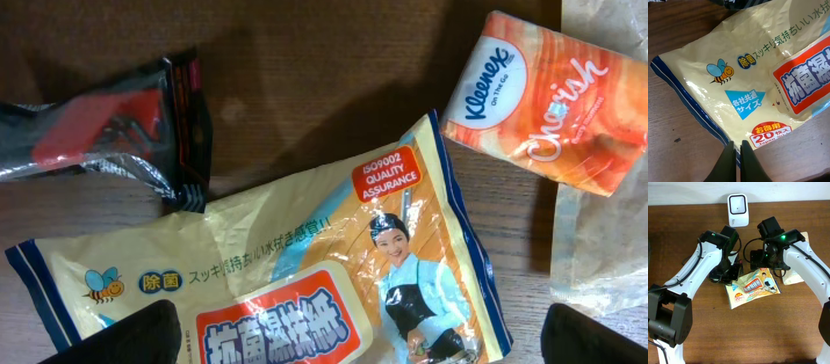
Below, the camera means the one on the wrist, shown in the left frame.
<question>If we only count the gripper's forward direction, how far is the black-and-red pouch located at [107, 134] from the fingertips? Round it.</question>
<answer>10 cm forward.</answer>
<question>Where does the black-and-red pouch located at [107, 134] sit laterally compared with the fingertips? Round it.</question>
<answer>Something like 12 cm to the left.</answer>
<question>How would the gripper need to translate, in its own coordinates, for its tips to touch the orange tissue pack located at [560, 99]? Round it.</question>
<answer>8 cm to the right, 4 cm up and 8 cm forward to reach the orange tissue pack located at [560, 99].</answer>
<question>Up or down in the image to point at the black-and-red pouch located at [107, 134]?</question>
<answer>It's up.</answer>
